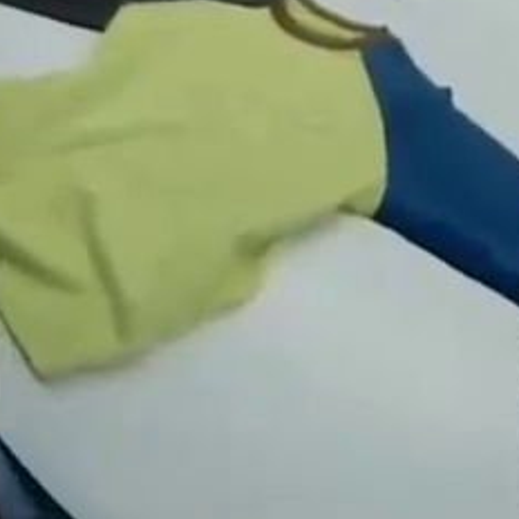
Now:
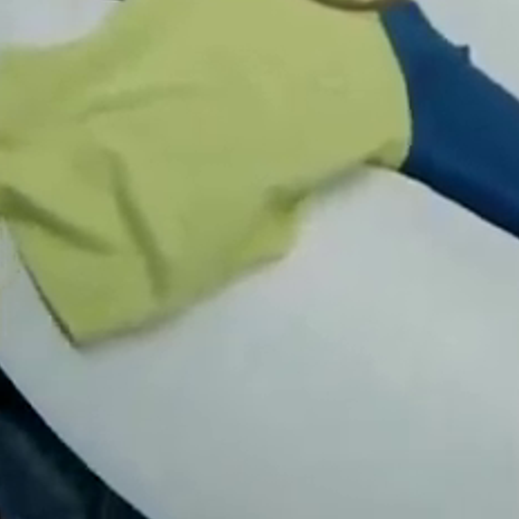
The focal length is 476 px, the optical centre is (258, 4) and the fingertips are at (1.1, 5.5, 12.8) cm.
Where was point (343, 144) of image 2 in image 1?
[322, 186]
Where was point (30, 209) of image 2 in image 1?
[3, 245]
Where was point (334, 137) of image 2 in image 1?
[314, 178]
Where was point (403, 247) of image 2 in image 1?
[373, 296]
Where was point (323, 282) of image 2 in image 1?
[289, 330]
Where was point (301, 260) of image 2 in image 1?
[268, 305]
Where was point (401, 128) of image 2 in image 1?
[377, 173]
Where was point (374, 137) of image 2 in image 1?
[352, 181]
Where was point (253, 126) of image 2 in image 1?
[228, 168]
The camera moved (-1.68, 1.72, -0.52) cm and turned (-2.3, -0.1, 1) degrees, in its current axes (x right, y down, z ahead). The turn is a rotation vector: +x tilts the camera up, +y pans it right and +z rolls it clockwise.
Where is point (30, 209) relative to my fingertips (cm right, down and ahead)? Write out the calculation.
In image 1: (3, 245)
Lens distortion: too large to triangulate
Depth ~ 27.0 cm
Right of the camera ~ -15.3 cm
Down from the camera ~ 13.7 cm
Offset = (right, down, depth) - fingertips = (-15.3, 13.7, 27.0) - (1.1, 5.5, 12.8) = (-16.4, 8.2, 14.2) cm
Would the fingertips close on that exact spot? no
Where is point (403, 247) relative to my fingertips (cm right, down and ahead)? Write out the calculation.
In image 1: (373, 296)
Lens distortion: large, but it has little effect on this depth
Corrected for the turn = (373, 296) rotated by (2.3, 0.1, -1) degrees = (376, 268)
Disparity in x = 376 - 403 = -27 px
Pixels from centre = 376 - 258 = 118 px
Depth = (focal length * move right - pixels from centre * move ahead) / disparity = (476 * (-1.68) - 118 * (-0.52)) / (-27) = (-799.68 - (-61.36)) / (-27) = -738.32 / (-27) = 27.3 cm
Right of the camera ~ 9.6 cm
Down from the camera ~ 16.0 cm
Offset = (right, down, depth) - fingertips = (9.6, 16.0, 27.3) - (1.1, 5.5, 12.8) = (8.5, 10.5, 14.5) cm
Would the fingertips close on that exact spot? no
